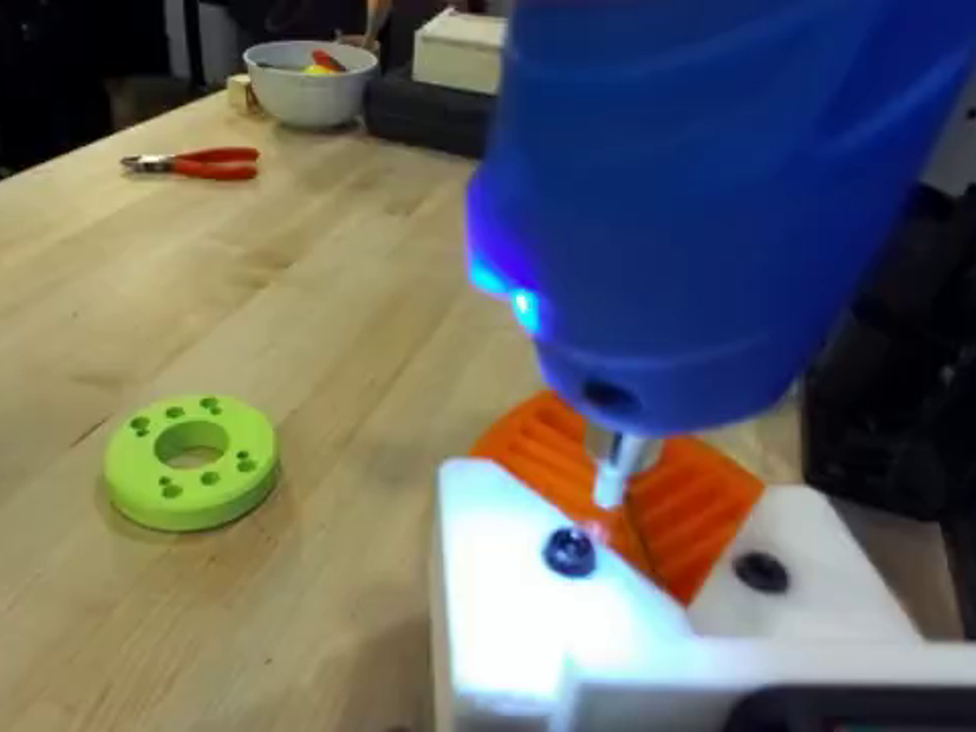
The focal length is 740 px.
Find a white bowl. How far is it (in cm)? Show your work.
Position in the image: (314, 102)
Edge pixels: (253, 84), (364, 84)
Size in the image = 364 − 253 = 111 px
Physical size ≈ 12.4 cm
Distance from the camera = focal length × physical size ÷ size in the image = 740 × 12.4 ÷ 111 = 82.7 cm
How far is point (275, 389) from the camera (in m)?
0.46
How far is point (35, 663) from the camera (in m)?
0.30
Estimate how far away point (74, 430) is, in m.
0.42
